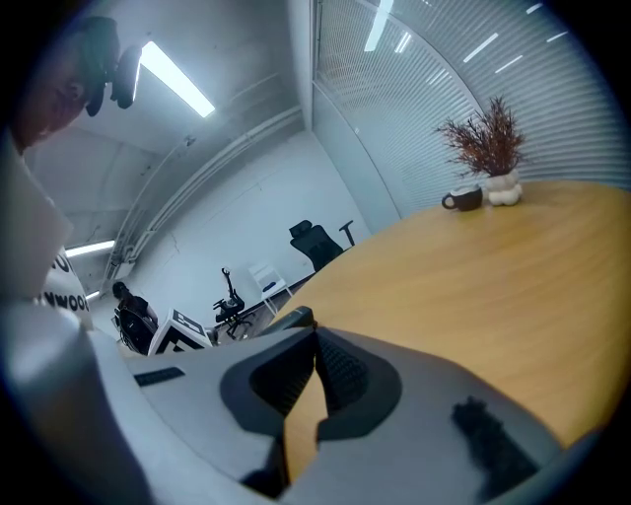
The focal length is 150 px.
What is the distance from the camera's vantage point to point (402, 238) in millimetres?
465

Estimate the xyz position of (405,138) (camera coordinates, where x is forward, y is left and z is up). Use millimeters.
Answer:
(770, -599, 776)

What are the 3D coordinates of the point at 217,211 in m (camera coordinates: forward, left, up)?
(2.678, 2.072, 0.855)

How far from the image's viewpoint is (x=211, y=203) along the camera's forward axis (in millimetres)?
2651

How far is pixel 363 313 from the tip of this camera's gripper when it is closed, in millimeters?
196

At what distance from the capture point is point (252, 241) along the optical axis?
9.122ft

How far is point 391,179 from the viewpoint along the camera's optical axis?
46.96 inches

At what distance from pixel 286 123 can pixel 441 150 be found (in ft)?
8.540

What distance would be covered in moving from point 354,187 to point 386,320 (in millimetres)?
2266

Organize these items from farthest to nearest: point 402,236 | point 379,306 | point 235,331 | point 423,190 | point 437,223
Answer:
point 235,331 → point 423,190 → point 402,236 → point 437,223 → point 379,306

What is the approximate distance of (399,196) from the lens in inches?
48.80

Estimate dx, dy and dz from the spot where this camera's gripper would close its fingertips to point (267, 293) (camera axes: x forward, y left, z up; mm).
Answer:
(1910, 702, -527)

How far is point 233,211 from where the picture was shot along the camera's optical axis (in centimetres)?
269.4

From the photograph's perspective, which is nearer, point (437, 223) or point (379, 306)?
point (379, 306)

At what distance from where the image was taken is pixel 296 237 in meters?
2.017

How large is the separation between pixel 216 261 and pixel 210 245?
0.380 meters

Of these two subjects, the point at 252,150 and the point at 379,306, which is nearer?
the point at 379,306

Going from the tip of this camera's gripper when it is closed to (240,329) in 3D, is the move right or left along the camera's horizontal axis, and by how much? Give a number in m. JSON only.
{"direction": "left", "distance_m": 1.409}

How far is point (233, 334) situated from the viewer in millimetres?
2257

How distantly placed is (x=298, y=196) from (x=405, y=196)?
1.954 metres

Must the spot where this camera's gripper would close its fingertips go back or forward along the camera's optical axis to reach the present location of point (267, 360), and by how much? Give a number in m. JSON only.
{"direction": "back", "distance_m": 0.034}

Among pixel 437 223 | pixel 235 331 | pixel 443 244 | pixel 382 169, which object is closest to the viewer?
pixel 443 244

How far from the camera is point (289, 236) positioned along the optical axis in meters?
2.775

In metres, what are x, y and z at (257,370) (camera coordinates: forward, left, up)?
(0.067, 0.034, -0.066)

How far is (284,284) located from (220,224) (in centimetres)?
197.9

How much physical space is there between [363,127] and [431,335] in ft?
5.191

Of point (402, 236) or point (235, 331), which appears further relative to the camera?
point (235, 331)
